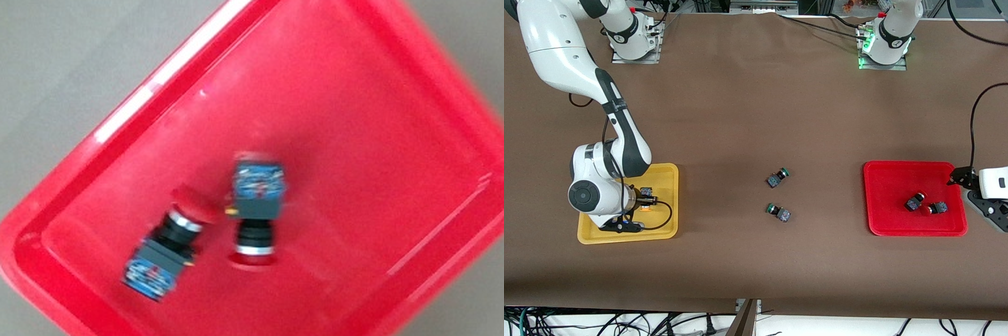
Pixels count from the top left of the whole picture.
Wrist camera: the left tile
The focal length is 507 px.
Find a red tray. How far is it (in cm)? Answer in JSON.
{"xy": [362, 98], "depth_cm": 37.9}
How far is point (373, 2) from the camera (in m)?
0.347
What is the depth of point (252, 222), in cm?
35.8
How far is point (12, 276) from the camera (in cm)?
34.3
